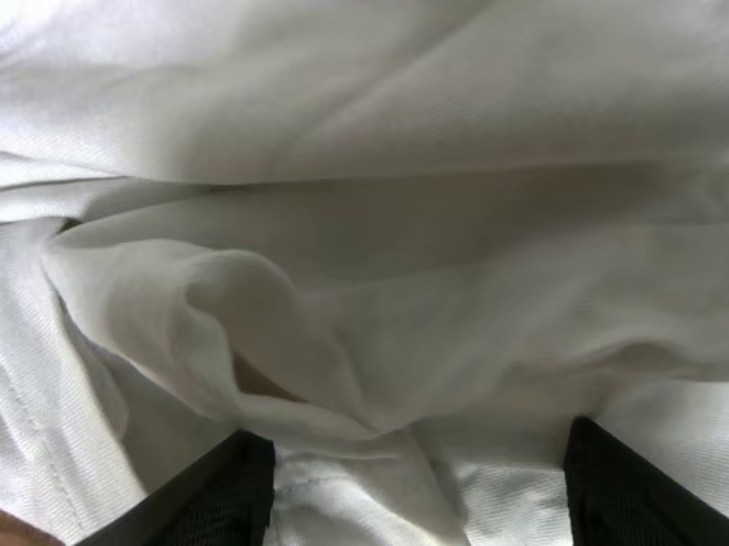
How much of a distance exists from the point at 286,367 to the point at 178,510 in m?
0.030

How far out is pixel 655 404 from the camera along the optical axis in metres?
0.084

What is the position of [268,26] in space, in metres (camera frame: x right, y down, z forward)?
(-0.017, -0.045, 0.091)

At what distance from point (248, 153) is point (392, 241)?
0.099ft

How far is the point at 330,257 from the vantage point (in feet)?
0.312

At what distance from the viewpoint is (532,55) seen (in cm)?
7.7

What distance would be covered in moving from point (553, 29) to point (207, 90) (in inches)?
2.37

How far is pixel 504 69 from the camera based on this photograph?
0.078 meters

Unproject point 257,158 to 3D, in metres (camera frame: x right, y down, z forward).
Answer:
(-0.019, -0.020, 0.089)

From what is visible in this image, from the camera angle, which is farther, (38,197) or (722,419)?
(38,197)

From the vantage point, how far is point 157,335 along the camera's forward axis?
0.084m

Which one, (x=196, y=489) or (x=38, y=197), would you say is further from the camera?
(x=38, y=197)

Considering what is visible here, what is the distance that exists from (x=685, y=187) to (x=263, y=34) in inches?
3.10

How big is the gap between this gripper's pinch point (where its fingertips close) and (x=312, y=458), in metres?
0.018

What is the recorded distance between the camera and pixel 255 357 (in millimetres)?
88

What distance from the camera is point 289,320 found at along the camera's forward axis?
9.0cm

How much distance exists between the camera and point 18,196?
10.3 centimetres

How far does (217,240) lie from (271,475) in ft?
0.152

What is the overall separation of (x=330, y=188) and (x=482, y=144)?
30 mm

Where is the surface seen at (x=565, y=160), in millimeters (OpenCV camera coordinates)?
(34, -19, 81)

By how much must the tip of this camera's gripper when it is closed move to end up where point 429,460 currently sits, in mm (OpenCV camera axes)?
(5, 3, 2)

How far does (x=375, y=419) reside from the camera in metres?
0.092

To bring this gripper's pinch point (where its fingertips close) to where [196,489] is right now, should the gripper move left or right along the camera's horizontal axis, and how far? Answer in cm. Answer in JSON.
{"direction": "left", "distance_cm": 3.1}
